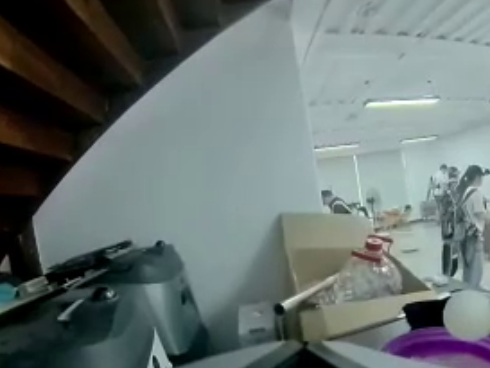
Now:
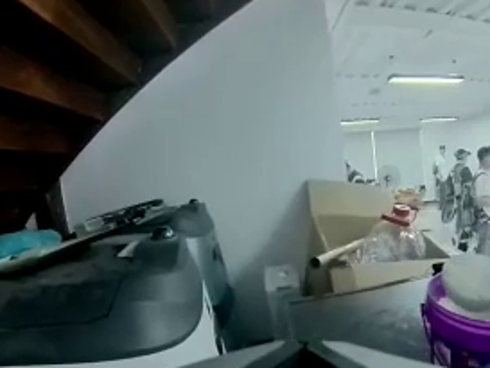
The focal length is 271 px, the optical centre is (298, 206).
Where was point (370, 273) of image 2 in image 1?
[341, 316]
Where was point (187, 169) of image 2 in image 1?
[158, 206]
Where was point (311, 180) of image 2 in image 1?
[285, 213]
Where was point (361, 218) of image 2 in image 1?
[337, 250]
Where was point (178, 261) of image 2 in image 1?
[114, 325]
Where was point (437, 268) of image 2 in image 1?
[408, 309]
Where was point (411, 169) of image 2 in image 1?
[394, 190]
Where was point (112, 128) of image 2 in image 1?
[81, 167]
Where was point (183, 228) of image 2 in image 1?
[145, 275]
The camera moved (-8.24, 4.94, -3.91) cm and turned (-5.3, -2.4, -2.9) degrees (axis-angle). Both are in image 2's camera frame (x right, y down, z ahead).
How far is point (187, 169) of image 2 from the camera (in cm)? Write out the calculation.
In image 1: (158, 206)
Lens distortion: too large to triangulate
Estimated depth ≈ 140.7 cm
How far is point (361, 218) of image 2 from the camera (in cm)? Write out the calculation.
In image 1: (337, 250)
Lens distortion: small
Without the rotation = (337, 250) rotated by (5.3, 2.4, 2.9) degrees = (347, 227)
Shift in x = 347 − 361 = -14 px
Pixels from centre = 347 − 298 = 49 px
Depth = (focal length × move right − pixels from centre × move ahead) / shift = (271 × (-8.24) − 49 × (-3.91)) / (-14) = (-2233.04 − (-191.59)) / (-14) = -2041.45 / (-14) = 145.8 cm
